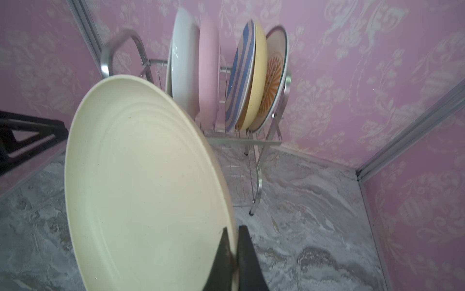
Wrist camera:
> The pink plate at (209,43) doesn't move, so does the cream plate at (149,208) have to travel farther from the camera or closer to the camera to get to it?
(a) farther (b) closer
a
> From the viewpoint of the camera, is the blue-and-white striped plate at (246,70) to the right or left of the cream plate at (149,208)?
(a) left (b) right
b
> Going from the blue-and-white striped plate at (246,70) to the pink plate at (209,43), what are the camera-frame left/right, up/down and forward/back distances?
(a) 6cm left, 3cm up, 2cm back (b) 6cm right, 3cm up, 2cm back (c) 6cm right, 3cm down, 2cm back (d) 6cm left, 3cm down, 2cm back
a
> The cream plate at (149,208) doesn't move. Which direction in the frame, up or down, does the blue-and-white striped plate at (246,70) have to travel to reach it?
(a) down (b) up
a
